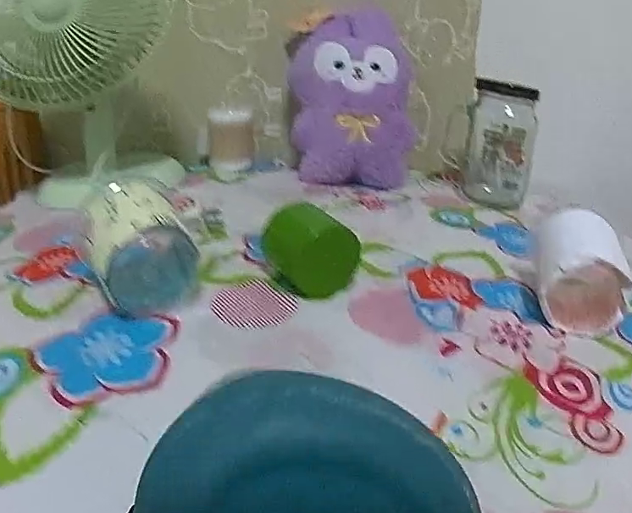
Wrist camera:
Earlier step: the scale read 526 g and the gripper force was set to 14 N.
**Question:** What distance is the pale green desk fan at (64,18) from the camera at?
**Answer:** Somewhere near 39 cm.

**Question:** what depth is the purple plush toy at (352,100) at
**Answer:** Its depth is about 55 cm.

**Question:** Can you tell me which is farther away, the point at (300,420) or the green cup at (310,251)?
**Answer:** The green cup at (310,251), by depth.

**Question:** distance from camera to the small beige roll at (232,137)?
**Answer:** I'd say 61 cm.

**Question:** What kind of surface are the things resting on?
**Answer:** They are on a white surface with a colorful floral pattern.

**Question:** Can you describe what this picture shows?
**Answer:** A purple plush toy, a fan, a glass jar and several cup-like or cylindrical objects are on a colorful flowered cover, with a rounded teal object in the foreground.

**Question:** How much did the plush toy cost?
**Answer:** Can't tell from the photo.

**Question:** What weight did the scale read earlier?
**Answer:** 526 g

